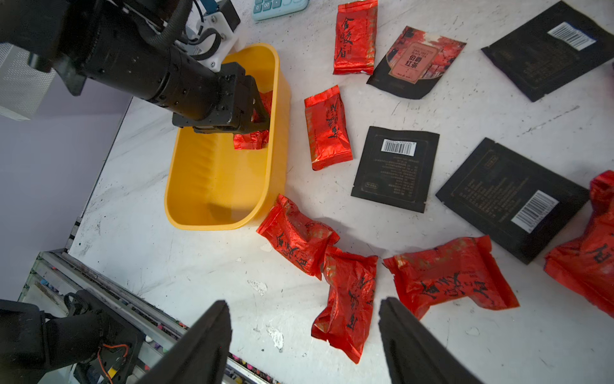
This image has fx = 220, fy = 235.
Mirror the photo across its vertical centre line. From the black sachet at (548, 46), which way is the crumpled red sachet at (345, 299) now, left or right?
Answer: right
Turn this picture upside down. Is the crumpled red sachet at (345, 299) then on the right or left of the black sachet at (548, 46)?
Answer: right
Would the centre of the photo get closer to the reddish-brown square sachet at (417, 60) if the reddish-brown square sachet at (417, 60) were nudged slightly rightward?
Answer: no
Ranking the objects by how close they appear to the image's bottom edge, closest first, does the black sachet at (548, 46) rank above the crumpled red sachet at (345, 299)?
Answer: no
Suppose a haze effect is added that grows stronger toward the top of the picture; which of the black sachet at (548, 46) or the crumpled red sachet at (345, 299) looks hazier?
Answer: the black sachet
